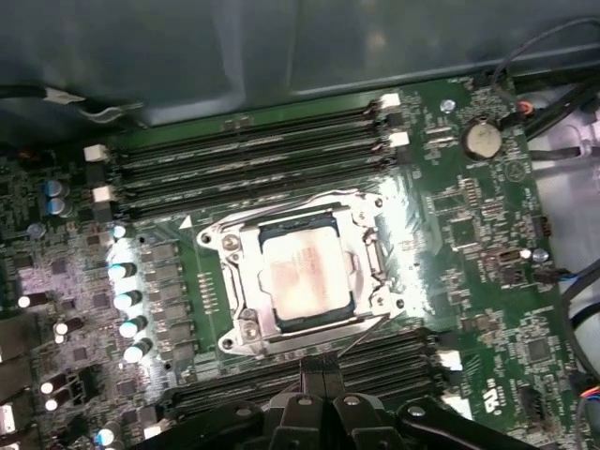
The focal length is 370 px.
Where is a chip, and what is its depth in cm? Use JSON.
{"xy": [538, 349], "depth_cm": 21.0}
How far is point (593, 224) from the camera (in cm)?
23.2
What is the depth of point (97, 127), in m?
0.183
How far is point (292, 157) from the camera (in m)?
0.199
